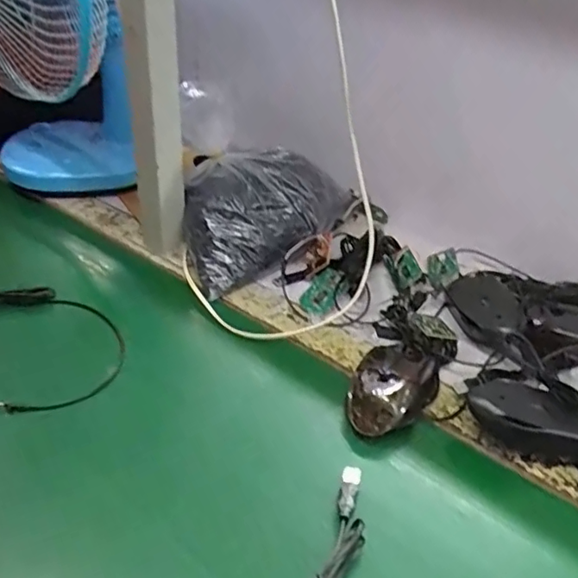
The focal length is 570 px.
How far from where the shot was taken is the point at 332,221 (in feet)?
2.438

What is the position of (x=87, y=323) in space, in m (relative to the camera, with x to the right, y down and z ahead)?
(-0.225, 0.039, 0.637)

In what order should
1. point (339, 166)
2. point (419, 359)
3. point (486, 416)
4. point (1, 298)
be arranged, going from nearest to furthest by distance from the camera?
point (486, 416) → point (419, 359) → point (1, 298) → point (339, 166)

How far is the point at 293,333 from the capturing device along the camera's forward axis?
1.938ft

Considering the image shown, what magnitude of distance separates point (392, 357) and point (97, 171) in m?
0.496

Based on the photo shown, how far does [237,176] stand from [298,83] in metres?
0.222

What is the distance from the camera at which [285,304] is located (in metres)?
0.633

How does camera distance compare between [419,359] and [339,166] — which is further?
[339,166]

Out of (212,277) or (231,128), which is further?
(231,128)

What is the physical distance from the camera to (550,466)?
0.489m

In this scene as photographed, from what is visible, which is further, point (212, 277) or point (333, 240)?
point (333, 240)

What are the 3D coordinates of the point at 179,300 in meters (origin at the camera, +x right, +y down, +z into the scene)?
(-0.121, 0.013, 0.636)

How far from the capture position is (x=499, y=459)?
0.496 metres

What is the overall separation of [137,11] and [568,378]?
52.0cm

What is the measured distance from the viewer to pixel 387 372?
510 millimetres

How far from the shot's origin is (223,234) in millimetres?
639

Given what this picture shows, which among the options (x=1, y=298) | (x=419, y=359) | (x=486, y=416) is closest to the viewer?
(x=486, y=416)

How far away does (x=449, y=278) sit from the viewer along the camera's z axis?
2.243ft

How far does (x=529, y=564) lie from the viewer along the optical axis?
0.430m

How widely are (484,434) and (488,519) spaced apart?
77 millimetres

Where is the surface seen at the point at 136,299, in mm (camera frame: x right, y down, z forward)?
(-176, 12, 660)

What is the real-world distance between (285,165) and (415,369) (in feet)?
1.118

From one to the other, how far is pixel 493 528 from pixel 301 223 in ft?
1.258
